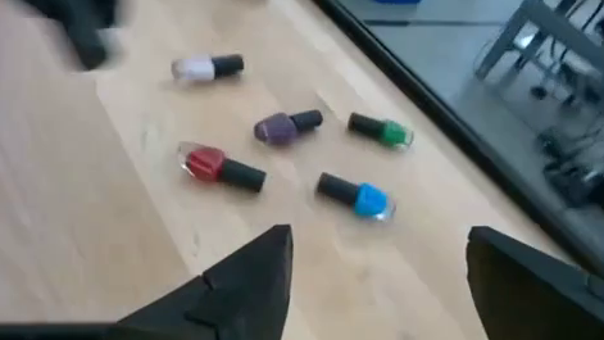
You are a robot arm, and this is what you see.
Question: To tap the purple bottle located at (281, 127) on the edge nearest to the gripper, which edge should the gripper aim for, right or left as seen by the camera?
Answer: right

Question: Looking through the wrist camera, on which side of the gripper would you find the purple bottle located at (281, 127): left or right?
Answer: left

